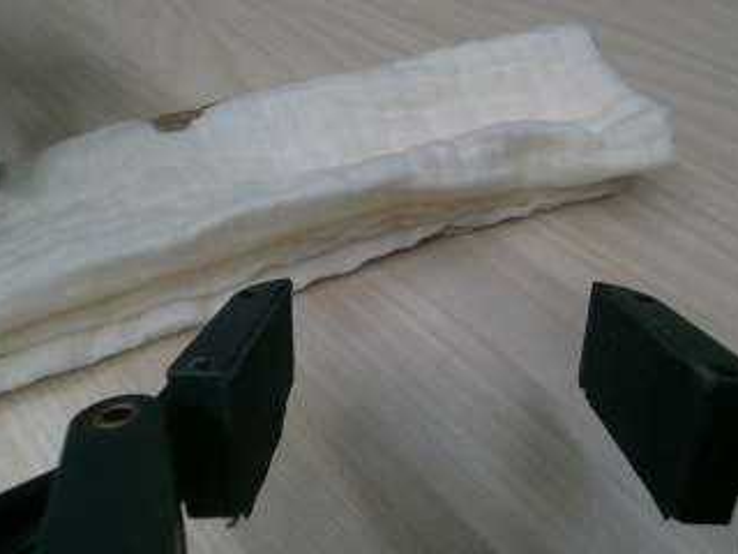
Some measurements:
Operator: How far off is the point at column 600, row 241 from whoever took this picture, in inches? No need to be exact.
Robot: Roughly 5in.
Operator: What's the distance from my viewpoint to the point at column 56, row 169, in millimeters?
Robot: 141mm or so.
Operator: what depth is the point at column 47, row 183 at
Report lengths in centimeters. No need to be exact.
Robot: Close to 14cm.
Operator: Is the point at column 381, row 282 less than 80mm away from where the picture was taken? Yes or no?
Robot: no
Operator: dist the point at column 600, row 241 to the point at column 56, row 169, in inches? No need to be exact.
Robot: ~6in
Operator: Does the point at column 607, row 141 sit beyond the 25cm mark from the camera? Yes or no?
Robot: no
